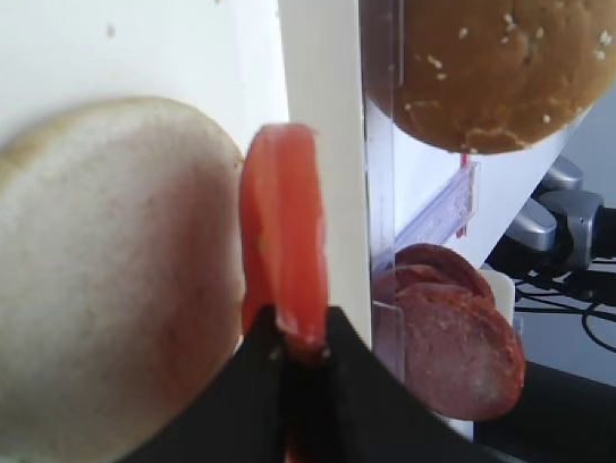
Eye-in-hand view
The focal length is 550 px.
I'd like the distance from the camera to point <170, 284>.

5.4 inches

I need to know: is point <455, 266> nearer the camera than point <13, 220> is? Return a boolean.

false

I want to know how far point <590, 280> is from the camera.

38.8 inches

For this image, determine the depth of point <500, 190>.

17.7 inches

